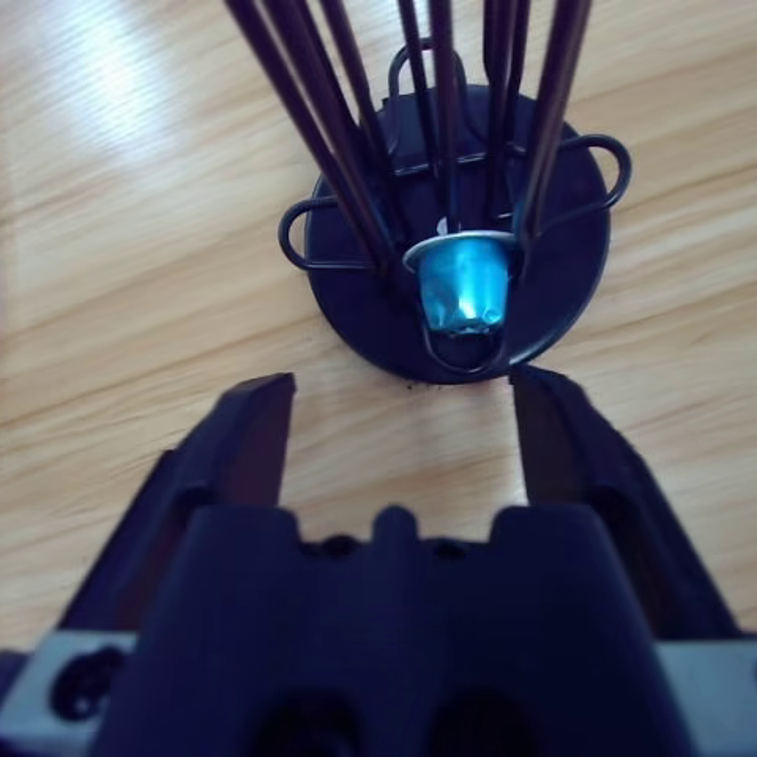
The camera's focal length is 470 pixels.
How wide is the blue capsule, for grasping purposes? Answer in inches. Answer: 1.1 inches
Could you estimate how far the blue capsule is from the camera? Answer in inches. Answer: 5.4 inches
